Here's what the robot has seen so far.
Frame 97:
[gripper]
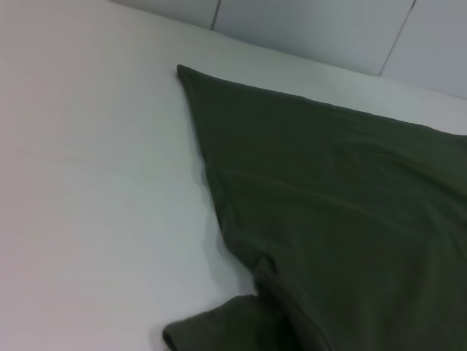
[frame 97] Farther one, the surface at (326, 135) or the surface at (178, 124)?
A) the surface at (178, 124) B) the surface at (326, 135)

B)

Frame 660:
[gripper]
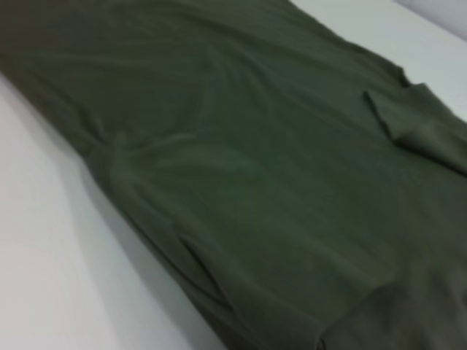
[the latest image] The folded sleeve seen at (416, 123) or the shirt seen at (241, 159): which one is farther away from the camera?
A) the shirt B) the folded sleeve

B)

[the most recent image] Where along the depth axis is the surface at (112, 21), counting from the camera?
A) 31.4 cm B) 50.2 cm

B)

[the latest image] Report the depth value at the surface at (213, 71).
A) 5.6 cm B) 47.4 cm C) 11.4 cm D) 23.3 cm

B)

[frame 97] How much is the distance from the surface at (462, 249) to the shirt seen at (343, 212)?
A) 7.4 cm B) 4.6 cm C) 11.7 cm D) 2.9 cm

C)

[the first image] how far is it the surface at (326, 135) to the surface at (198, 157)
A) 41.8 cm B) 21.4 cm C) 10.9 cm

B)

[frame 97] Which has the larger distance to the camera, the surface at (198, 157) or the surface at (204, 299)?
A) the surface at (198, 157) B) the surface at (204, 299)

A)

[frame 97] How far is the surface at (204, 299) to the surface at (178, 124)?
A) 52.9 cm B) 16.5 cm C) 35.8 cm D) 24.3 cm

D)

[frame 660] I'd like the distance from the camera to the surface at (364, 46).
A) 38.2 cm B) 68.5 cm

B)

